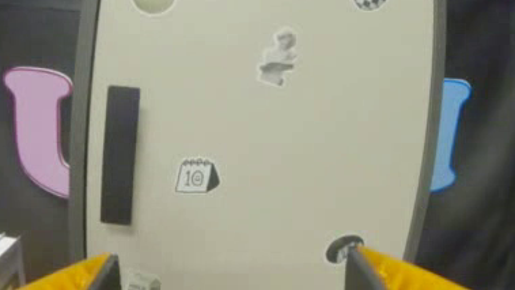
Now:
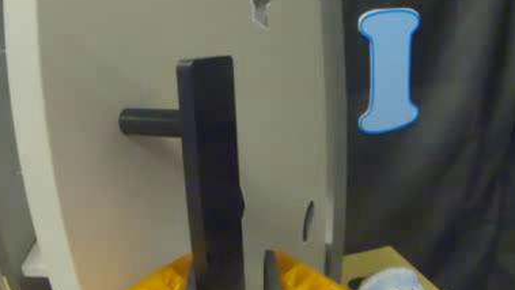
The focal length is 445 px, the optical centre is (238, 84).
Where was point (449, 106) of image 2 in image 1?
[484, 174]
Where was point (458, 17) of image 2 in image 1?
[504, 91]
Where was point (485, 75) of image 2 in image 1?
out of view
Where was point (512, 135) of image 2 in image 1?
out of view
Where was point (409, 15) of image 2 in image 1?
[462, 86]
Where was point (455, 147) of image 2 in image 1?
[481, 212]
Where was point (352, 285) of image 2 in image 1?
out of view
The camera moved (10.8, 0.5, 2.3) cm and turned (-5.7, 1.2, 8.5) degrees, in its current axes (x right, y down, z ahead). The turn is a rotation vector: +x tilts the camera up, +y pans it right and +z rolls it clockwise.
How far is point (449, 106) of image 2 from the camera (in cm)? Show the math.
Match in image 1: (484, 174)
Lens distortion: too large to triangulate
Estimated depth: about 96.9 cm
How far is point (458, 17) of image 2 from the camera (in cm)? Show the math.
Match in image 1: (504, 91)
Lens distortion: too large to triangulate
Estimated depth: about 94.8 cm
